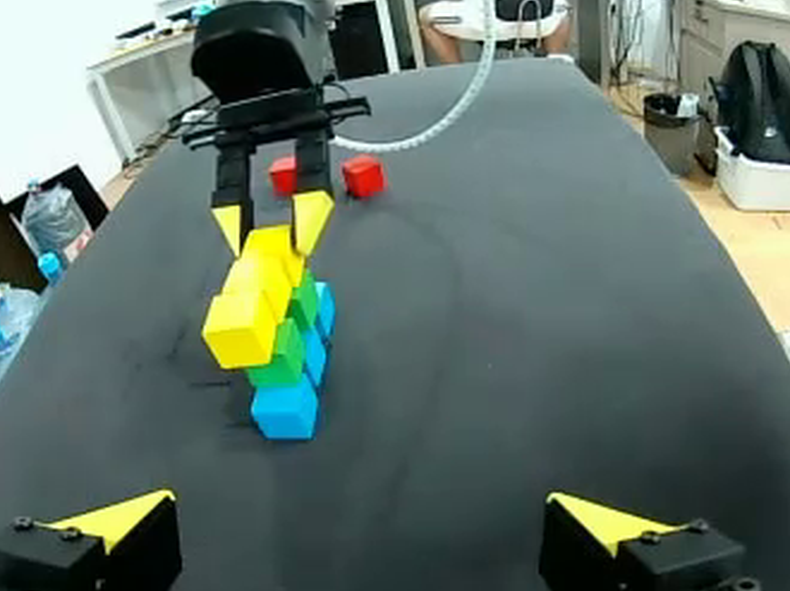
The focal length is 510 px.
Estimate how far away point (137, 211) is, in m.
0.61
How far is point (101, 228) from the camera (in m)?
0.60
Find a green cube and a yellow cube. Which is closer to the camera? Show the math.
Green cube: pixel (283, 372), depth ≈ 29.1 cm
Yellow cube: pixel (242, 328), depth ≈ 26.2 cm
Depths: 26.2 < 29.1
Closer to the camera: yellow cube
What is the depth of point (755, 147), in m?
1.32
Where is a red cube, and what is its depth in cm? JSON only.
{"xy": [365, 173], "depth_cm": 48.6}
